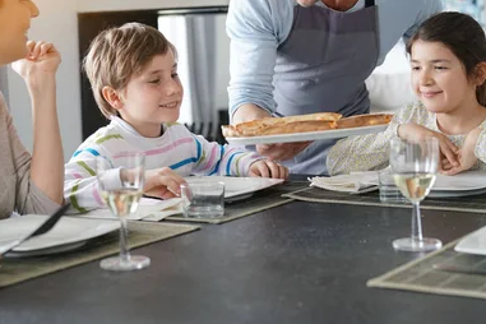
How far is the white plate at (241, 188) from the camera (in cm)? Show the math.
Endpoints: (186, 179), (283, 182)
Physical size: about 21.5 cm
Size in pixels = sqrt((283 - 186)^2 + (182 - 179)^2) = 97 px
Focal length: about 960 px
Depth = focal length * physical size / size in pixels = 960 * 21.5 / 97 = 212.8 cm
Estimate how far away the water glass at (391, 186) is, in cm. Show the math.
Endpoints: (381, 169), (401, 205)
Physical size: about 8.3 cm
Size in pixels = sqrt((401 - 381)^2 + (205 - 169)^2) = 41 px
Depth = focal length * physical size / size in pixels = 960 * 8.3 / 41 = 194.3 cm
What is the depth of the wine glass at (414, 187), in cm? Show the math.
Endpoints: (414, 139), (417, 251)
Physical size: about 17.8 cm
Size in pixels = sqrt((417 - 414)^2 + (251 - 139)^2) = 112 px
Depth = focal length * physical size / size in pixels = 960 * 17.8 / 112 = 152.6 cm
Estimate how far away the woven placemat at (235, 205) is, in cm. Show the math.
Endpoints: (174, 221), (307, 182)
Physical size: about 28.7 cm
Size in pixels = sqrt((307 - 174)^2 + (221 - 182)^2) = 139 px
Depth = focal length * physical size / size in pixels = 960 * 28.7 / 139 = 198.2 cm
